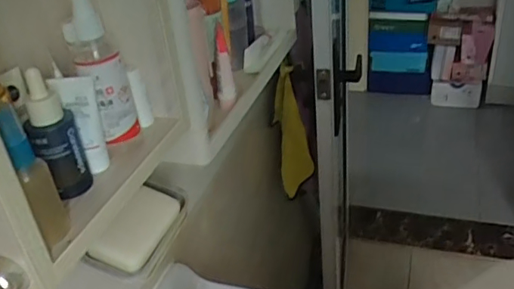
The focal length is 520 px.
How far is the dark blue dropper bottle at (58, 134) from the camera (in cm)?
39.9
